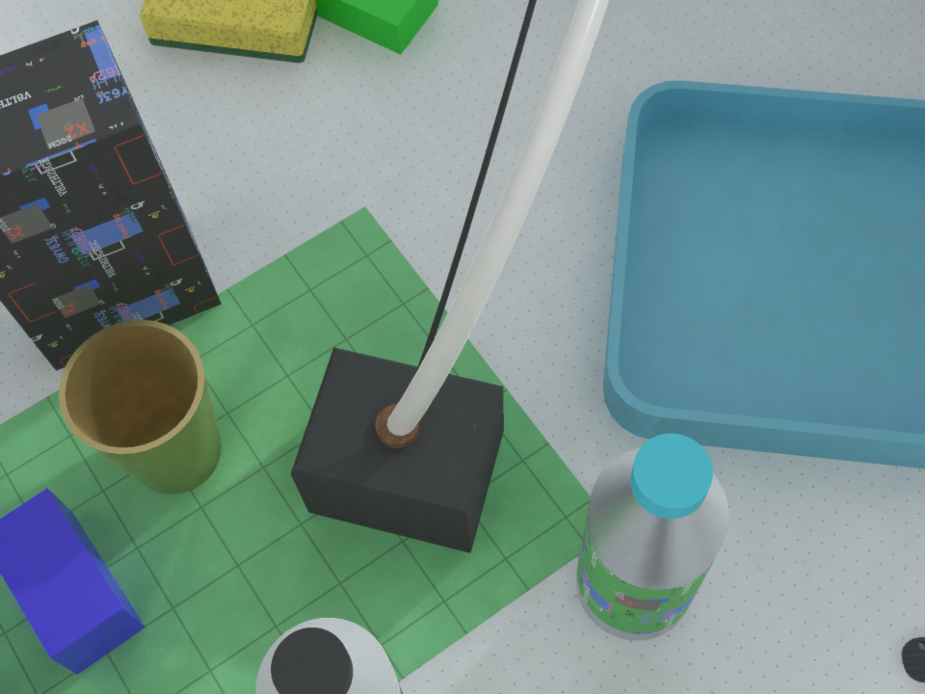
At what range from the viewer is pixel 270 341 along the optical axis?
27.11 inches

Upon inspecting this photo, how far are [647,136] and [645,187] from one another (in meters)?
0.04

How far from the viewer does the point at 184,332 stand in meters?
0.69

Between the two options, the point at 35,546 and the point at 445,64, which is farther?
the point at 445,64

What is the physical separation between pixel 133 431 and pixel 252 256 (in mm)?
123

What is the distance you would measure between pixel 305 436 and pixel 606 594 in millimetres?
158

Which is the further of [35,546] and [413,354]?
[413,354]

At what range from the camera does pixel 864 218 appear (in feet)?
2.32

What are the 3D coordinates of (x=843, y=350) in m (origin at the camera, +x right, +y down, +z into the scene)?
(0.203, 0.002, 0.673)

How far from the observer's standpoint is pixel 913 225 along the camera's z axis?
0.70 metres

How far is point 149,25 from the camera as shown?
761mm

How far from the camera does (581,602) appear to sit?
619 mm

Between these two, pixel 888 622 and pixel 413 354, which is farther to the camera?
pixel 413 354

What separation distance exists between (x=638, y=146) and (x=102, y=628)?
394mm

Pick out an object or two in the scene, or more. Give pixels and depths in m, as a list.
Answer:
- cup (144, 404): 0.652 m
- bottle (650, 537): 0.495 m

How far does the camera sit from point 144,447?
571mm

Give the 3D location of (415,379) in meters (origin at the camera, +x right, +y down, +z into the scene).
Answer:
(-0.021, 0.014, 0.561)

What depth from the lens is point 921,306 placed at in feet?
2.24
